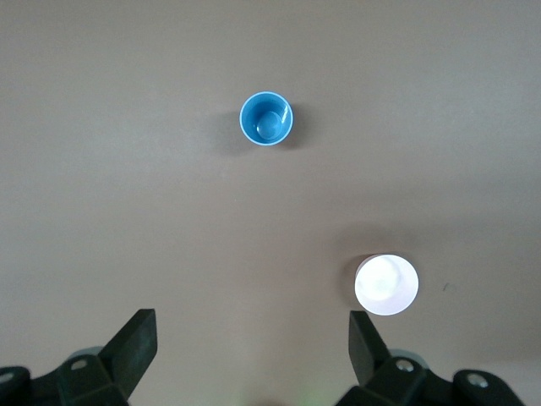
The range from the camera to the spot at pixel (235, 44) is 0.594 meters.
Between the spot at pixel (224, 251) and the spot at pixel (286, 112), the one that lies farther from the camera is the spot at pixel (224, 251).
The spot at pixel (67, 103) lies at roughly 0.613 meters from the camera.
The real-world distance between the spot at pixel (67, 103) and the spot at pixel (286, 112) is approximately 0.416 meters.
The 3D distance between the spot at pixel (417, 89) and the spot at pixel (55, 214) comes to 0.736 meters.
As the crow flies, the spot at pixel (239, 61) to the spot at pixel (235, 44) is 0.031 meters.
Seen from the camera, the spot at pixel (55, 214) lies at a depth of 0.644 meters.
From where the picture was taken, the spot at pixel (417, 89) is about 0.600 meters away.
